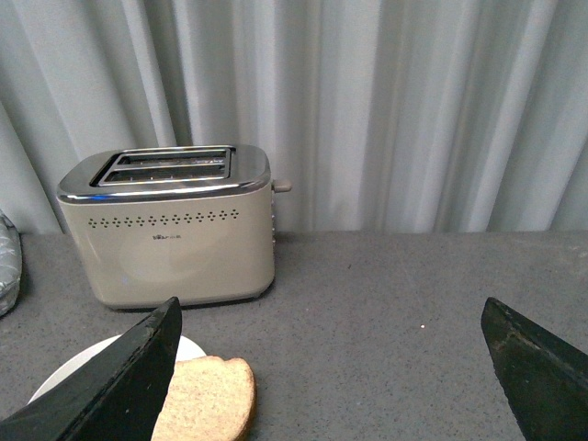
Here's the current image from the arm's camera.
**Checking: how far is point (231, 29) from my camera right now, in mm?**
It's about 565 mm away.

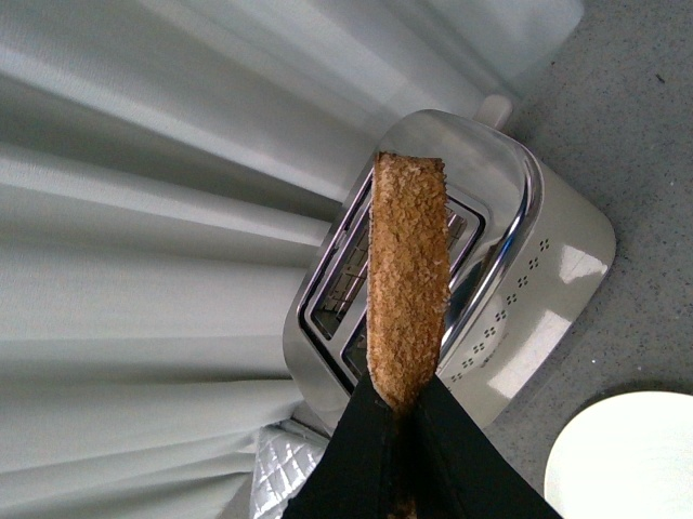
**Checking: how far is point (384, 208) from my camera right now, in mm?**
It's about 84 mm away.

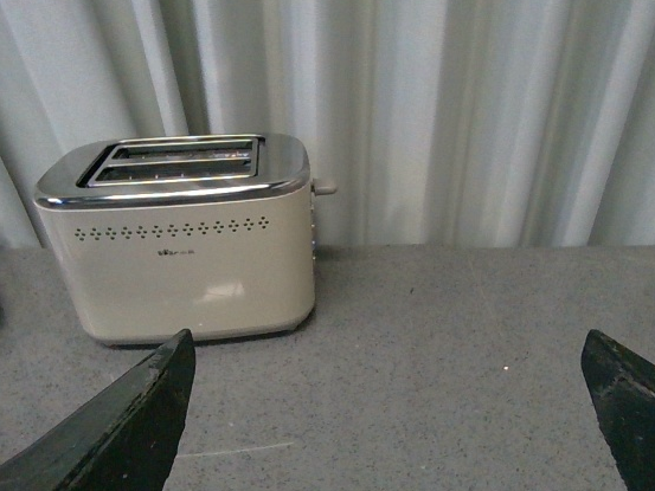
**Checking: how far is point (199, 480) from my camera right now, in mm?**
It's about 376 mm away.

